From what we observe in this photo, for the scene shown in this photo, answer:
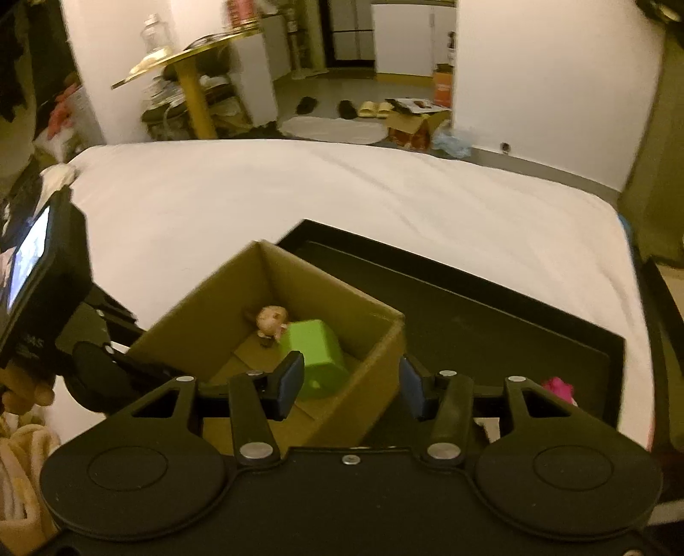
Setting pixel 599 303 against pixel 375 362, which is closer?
pixel 375 362

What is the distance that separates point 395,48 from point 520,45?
4.940 ft

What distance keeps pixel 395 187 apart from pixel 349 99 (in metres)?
1.908

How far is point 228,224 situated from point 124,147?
846 millimetres

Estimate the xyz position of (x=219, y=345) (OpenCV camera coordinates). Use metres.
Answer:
(-0.127, 0.061, 0.285)

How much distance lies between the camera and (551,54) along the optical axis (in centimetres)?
85.1

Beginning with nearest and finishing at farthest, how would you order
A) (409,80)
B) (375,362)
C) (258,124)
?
1. (375,362)
2. (258,124)
3. (409,80)

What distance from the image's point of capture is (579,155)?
111.5 cm

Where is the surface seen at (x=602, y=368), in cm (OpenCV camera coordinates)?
(28.0, 9.6, 26.2)

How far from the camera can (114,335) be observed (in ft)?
0.674

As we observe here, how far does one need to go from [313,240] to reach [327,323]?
0.582ft

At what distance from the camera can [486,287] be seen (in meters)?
0.326

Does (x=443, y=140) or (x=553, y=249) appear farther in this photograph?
(x=443, y=140)

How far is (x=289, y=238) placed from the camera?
1.313 ft

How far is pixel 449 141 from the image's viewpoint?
124.1 cm

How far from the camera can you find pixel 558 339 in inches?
11.65

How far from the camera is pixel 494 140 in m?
1.288

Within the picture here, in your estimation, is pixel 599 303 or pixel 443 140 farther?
pixel 443 140

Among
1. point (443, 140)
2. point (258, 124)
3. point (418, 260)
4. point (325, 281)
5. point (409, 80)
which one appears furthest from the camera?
point (409, 80)

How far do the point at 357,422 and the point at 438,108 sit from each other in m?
1.570

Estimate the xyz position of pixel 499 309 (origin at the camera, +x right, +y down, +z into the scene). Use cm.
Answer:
(16.8, 3.0, 33.0)

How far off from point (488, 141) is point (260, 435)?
1.585 m

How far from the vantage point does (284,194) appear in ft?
1.679
